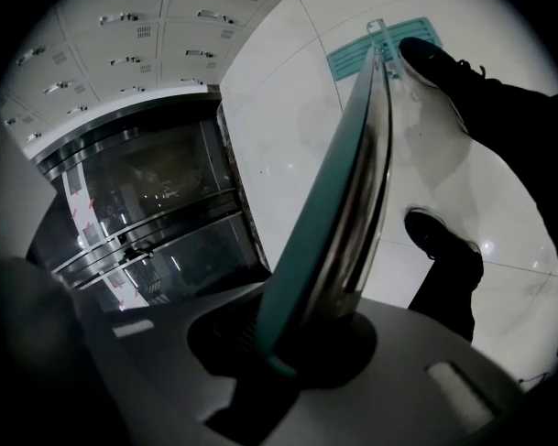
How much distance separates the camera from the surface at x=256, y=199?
966 mm
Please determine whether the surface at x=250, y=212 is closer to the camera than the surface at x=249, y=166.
no
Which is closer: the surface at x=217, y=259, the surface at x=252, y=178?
the surface at x=252, y=178
